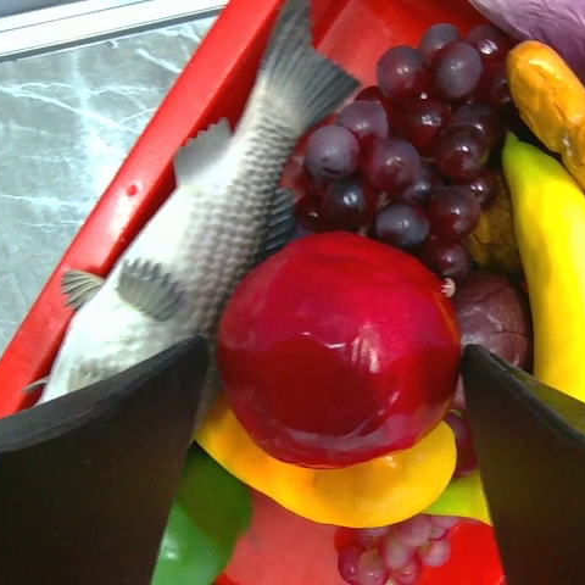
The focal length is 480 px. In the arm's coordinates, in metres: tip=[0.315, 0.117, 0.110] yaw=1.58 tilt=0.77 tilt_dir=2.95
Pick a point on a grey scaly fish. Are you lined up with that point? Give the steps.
Grey scaly fish: pixel (195, 256)
Spot straight below the gripper: (332, 352)
Offset right in the picture ~ -0.042 m
Offset up in the picture ~ 0.029 m
Picture right, in the arm's axes = (cos(yaw), sin(yaw)) = (cos(1.58), sin(1.58)) = (-0.009, 1.000)
Picture up, in the arm's axes = (-sin(yaw), cos(yaw)) = (-1.000, -0.009)
Move = offset right * picture right + offset up * picture up = -0.042 * (-0.009, 1.000) + 0.029 * (-1.000, -0.009) = (-0.029, -0.042) m
Target = tip + move = (0.315, 0.117) + (-0.029, -0.042) = (0.286, 0.075) m
Distance to move = sqrt((-0.029)**2 + (-0.042)**2) = 0.051 m
Lined up (within 0.02 m)? 0.051 >= 0.02, so no
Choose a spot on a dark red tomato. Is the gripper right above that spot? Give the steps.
Dark red tomato: pixel (329, 347)
Spot straight below the gripper: (332, 352)
Offset right in the picture ~ -0.005 m
Offset up in the picture ~ 0.008 m
Picture right, in the arm's axes = (cos(yaw), sin(yaw)) = (cos(1.58), sin(1.58)) = (-0.009, 1.000)
Picture up, in the arm's axes = (-sin(yaw), cos(yaw)) = (-1.000, -0.009)
Move = offset right * picture right + offset up * picture up = -0.005 * (-0.009, 1.000) + 0.008 * (-1.000, -0.009) = (-0.008, -0.005) m
Target = tip + move = (0.315, 0.117) + (-0.008, -0.005) = (0.307, 0.112) m
Distance to move = sqrt((-0.008)**2 + (-0.005)**2) = 0.009 m
Lined up (within 0.02 m)? 0.009 < 0.02, so yes
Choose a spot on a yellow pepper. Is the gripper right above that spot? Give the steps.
Yellow pepper: pixel (354, 488)
Spot straight below the gripper: (332, 352)
Offset right in the picture ~ 0.011 m
Offset up in the picture ~ -0.060 m
Picture right, in the arm's axes = (cos(yaw), sin(yaw)) = (cos(1.58), sin(1.58)) = (-0.009, 1.000)
Picture up, in the arm's axes = (-sin(yaw), cos(yaw)) = (-1.000, -0.009)
Move = offset right * picture right + offset up * picture up = 0.011 * (-0.009, 1.000) + (-0.060) * (-1.000, -0.009) = (0.060, 0.012) m
Target = tip + move = (0.315, 0.117) + (0.060, 0.012) = (0.375, 0.129) m
Distance to move = sqrt(0.060**2 + 0.012**2) = 0.061 m
Lined up (within 0.02 m)? 0.061 >= 0.02, so no
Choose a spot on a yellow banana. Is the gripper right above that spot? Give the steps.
Yellow banana: pixel (567, 280)
Spot straight below the gripper: (332, 352)
Offset right in the picture ~ 0.084 m
Offset up in the picture ~ 0.020 m
Picture right, in the arm's axes = (cos(yaw), sin(yaw)) = (cos(1.58), sin(1.58)) = (-0.009, 1.000)
Picture up, in the arm's axes = (-sin(yaw), cos(yaw)) = (-1.000, -0.009)
Move = offset right * picture right + offset up * picture up = 0.084 * (-0.009, 1.000) + 0.020 * (-1.000, -0.009) = (-0.021, 0.084) m
Target = tip + move = (0.315, 0.117) + (-0.021, 0.084) = (0.294, 0.201) m
Distance to move = sqrt((-0.021)**2 + 0.084**2) = 0.087 m
Lined up (within 0.02 m)? 0.087 >= 0.02, so no
